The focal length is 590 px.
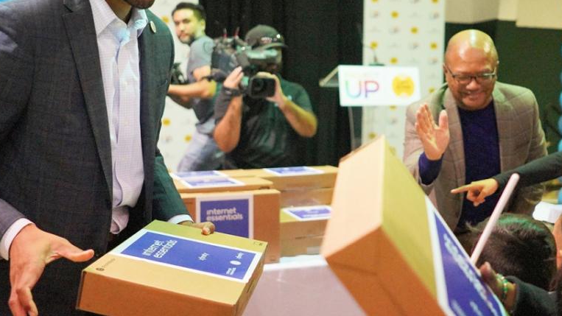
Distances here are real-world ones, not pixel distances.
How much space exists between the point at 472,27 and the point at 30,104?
5.86 metres

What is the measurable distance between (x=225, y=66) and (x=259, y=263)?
6.54ft

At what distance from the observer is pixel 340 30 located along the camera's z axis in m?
5.89

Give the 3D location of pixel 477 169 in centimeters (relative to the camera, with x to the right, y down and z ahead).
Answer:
(74, 4, 218)

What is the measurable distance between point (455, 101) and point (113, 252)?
4.91 ft

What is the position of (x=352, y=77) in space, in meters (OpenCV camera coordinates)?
(0.49, -0.55, 4.00)

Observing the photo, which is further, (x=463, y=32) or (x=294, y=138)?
(x=294, y=138)

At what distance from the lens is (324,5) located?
584 cm

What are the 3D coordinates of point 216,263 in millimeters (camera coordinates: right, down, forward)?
(-119, 199, 1148)

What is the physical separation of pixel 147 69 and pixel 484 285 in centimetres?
90

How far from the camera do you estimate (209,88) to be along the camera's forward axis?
3.45 meters

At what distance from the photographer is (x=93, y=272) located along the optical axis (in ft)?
3.28

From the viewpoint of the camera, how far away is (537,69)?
6029 mm

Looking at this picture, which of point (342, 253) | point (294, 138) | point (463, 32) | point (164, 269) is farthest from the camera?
point (294, 138)

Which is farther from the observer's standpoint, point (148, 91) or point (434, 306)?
point (148, 91)

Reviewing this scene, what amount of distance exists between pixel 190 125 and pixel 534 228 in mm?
3874

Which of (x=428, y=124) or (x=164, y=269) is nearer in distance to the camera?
(x=164, y=269)

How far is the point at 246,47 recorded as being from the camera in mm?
3045

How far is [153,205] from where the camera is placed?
147 centimetres

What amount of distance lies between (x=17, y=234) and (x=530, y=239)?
1158 mm

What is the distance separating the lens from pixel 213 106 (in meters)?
3.45

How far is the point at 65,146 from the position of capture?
1.21 meters

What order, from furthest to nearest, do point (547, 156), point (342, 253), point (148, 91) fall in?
point (547, 156), point (148, 91), point (342, 253)
